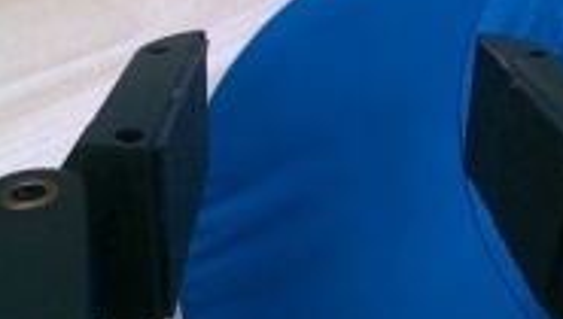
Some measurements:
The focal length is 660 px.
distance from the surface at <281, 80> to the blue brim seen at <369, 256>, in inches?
Estimated: 1.6 in.
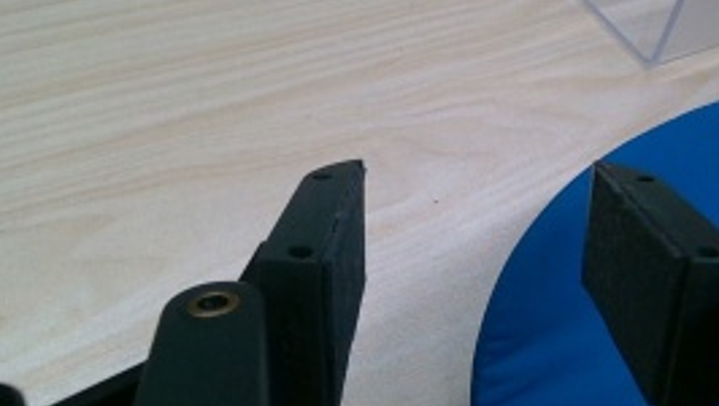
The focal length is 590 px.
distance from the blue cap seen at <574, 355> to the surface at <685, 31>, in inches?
Estimated: 5.5 in.
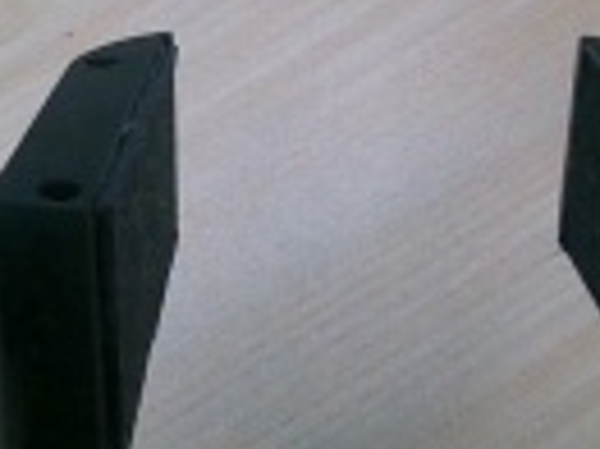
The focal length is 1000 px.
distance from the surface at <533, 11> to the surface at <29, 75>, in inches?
Estimated: 3.6 in.
